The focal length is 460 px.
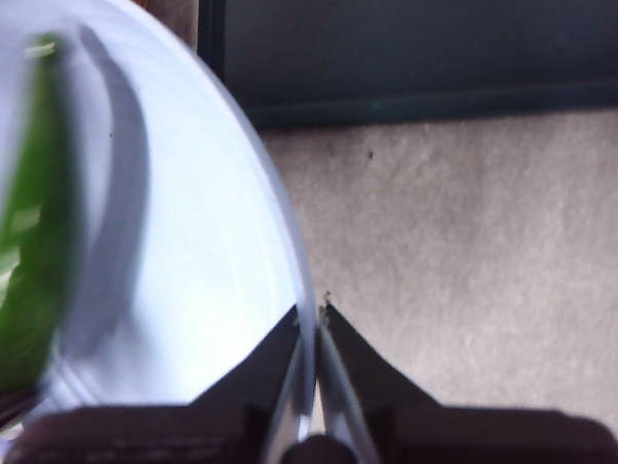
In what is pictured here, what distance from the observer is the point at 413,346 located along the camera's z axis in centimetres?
24.1

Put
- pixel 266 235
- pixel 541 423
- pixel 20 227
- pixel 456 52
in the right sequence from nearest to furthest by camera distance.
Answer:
pixel 541 423 → pixel 266 235 → pixel 20 227 → pixel 456 52

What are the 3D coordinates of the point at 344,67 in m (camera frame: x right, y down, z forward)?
(0.020, -0.092, 0.256)

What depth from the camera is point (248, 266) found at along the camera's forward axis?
149 millimetres

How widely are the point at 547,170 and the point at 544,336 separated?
7.5cm

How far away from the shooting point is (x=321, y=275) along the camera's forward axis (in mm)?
268

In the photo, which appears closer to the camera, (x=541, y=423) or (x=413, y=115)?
(x=541, y=423)

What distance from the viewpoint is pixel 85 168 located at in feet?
0.608

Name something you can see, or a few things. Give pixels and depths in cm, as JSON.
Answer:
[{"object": "blue plate", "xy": [181, 248], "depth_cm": 16.7}]

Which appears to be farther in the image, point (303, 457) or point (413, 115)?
point (413, 115)

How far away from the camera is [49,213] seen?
18.6 cm

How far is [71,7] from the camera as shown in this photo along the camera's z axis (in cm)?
14.4

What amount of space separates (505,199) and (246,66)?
0.177 metres

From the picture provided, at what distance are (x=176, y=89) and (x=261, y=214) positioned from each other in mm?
47

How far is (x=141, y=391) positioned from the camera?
0.186 m

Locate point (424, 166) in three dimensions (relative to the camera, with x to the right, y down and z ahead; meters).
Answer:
(0.059, -0.034, 0.236)

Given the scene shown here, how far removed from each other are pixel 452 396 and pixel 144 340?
0.149 metres

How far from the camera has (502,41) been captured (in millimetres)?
214
